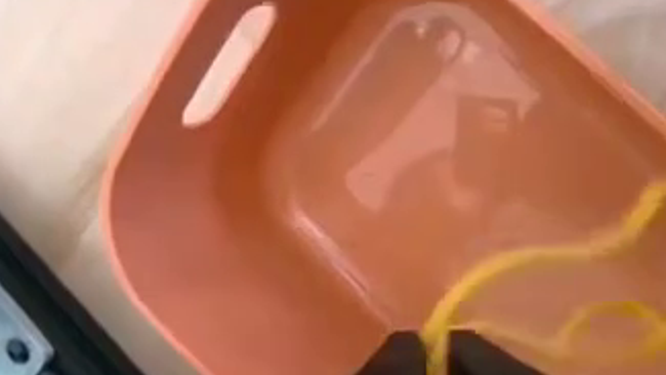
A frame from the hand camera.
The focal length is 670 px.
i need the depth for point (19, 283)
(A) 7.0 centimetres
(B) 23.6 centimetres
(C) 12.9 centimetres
B
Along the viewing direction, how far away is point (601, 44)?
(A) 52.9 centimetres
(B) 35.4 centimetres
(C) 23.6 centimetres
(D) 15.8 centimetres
D
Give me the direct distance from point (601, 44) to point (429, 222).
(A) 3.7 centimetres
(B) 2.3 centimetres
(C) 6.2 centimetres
C
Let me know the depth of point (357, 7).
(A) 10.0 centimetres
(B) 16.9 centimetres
B
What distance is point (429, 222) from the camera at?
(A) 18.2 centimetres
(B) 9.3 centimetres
A
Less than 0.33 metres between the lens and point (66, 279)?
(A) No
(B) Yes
B
